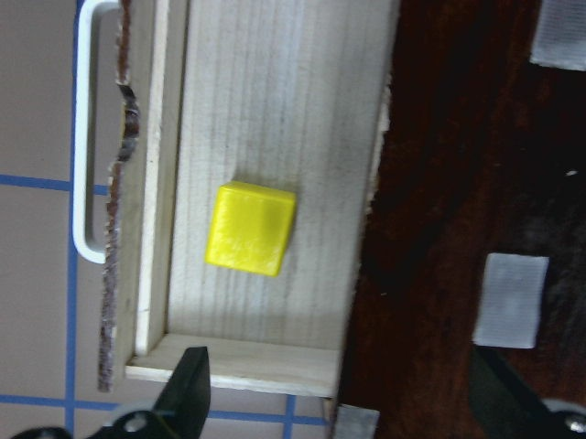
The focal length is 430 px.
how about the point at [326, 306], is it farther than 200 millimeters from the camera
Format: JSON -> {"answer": true}
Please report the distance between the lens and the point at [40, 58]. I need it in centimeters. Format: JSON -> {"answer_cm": 40.2}
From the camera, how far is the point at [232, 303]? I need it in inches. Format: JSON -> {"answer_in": 12.5}
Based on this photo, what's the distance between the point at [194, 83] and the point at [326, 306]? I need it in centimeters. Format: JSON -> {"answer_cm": 18.3}
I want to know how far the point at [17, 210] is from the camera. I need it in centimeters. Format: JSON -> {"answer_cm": 42.8}
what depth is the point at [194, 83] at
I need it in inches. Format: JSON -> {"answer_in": 11.3}
